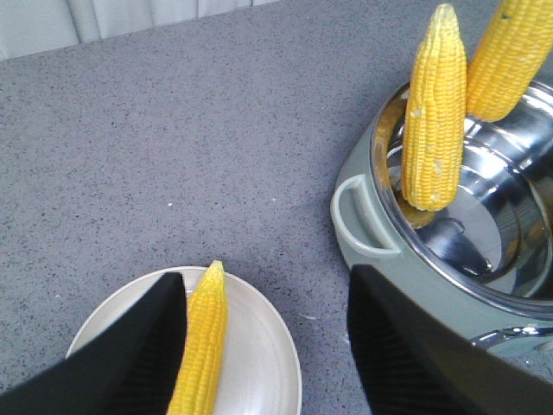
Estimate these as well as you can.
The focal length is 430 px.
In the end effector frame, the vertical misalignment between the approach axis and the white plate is 22 centimeters down.
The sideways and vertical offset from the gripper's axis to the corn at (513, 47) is 20 centimeters right and 5 centimeters up.
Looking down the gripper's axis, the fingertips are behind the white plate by 18 centimeters.
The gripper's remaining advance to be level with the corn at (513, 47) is 25 centimeters.
